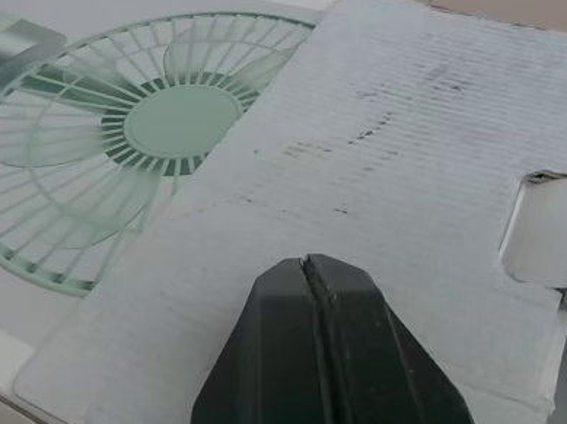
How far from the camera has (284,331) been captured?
0.075 metres

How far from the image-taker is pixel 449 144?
12.6 cm

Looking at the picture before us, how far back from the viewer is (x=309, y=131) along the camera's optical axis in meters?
0.131

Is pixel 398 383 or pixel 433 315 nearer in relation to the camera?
pixel 398 383

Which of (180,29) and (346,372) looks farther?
(180,29)

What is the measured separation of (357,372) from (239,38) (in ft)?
0.399

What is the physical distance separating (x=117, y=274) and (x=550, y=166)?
0.090m

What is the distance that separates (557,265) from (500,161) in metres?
0.029

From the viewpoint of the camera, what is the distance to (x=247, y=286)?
0.101 m

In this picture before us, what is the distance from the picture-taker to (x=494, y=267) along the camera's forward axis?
0.102 metres

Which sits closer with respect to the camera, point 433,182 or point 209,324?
point 209,324

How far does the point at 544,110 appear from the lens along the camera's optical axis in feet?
0.438

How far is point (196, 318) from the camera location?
0.097 metres

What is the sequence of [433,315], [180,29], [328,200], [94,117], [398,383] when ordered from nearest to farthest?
[398,383] < [433,315] < [328,200] < [94,117] < [180,29]

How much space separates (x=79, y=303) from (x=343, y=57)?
9.3 cm

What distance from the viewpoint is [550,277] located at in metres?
0.099

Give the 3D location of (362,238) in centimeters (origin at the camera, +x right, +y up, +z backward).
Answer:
(1.5, -0.5, -10.8)

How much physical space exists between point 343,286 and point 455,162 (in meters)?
0.048

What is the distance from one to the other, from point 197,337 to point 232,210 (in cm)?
3.0

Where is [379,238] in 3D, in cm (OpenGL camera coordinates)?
(1.8, -0.5, -10.8)

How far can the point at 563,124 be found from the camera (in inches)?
5.09

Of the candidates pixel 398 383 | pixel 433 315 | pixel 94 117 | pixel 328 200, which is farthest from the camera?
pixel 94 117

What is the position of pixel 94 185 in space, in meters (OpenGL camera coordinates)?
(-0.040, 0.005, -0.123)
